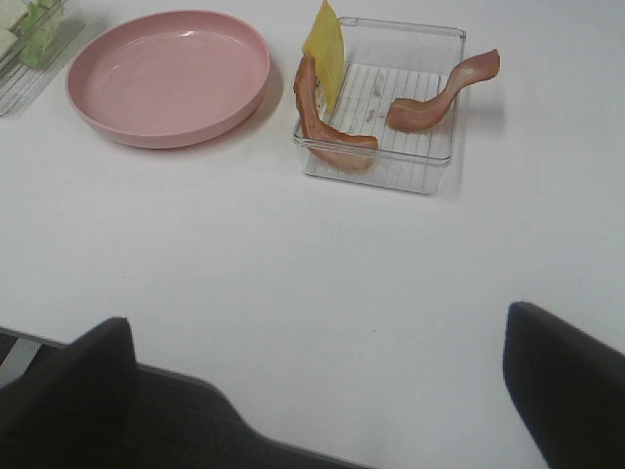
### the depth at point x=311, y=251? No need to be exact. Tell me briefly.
Around 39 cm.

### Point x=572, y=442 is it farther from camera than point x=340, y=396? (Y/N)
N

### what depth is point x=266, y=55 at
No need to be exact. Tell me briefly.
50 cm, roughly.

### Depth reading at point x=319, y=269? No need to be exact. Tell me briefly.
Approximately 38 cm.

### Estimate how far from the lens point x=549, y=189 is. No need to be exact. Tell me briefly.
Depth: 42 cm.

